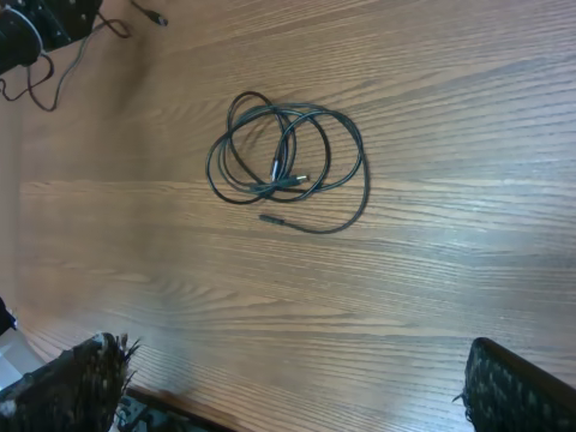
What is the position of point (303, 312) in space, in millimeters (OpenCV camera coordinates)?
(20, 127, 513)

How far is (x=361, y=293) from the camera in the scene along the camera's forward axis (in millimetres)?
469

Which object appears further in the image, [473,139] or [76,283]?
[76,283]

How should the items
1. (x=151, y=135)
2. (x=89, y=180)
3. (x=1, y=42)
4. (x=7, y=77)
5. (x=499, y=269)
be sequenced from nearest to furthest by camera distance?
(x=499, y=269) → (x=1, y=42) → (x=151, y=135) → (x=89, y=180) → (x=7, y=77)

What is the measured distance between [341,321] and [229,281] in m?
0.182

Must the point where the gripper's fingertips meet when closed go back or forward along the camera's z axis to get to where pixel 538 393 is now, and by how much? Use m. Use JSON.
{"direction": "back", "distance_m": 0.028}

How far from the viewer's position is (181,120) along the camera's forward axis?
0.632m

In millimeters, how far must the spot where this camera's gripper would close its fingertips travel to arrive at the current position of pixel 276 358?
468

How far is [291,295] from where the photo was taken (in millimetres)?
522

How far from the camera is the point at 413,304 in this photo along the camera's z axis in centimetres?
43.7

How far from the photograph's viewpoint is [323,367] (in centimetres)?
49.7

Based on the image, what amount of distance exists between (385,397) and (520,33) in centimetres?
42.2

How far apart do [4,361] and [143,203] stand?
321 millimetres

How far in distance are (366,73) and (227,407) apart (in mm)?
505

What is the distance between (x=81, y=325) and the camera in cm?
77.7

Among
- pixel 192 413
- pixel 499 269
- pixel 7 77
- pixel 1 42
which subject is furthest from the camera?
pixel 7 77

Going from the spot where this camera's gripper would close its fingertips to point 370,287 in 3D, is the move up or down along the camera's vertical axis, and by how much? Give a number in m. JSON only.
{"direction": "down", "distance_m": 0.051}

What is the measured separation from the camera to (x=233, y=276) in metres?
0.574

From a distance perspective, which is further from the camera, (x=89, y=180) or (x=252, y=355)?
(x=89, y=180)

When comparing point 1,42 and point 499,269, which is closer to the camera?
point 499,269

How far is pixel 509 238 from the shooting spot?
0.386 meters

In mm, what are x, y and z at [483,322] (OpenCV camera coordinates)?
(204, 111, 399)

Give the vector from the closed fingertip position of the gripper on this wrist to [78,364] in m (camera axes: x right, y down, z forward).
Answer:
(-0.044, -0.005, -0.017)

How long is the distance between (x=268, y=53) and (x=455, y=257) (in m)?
0.366

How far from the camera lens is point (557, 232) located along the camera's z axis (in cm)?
36.4

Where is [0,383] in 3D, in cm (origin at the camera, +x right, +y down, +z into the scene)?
(-29.8, 17.4, 41.1)

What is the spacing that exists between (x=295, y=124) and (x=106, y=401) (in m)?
0.462
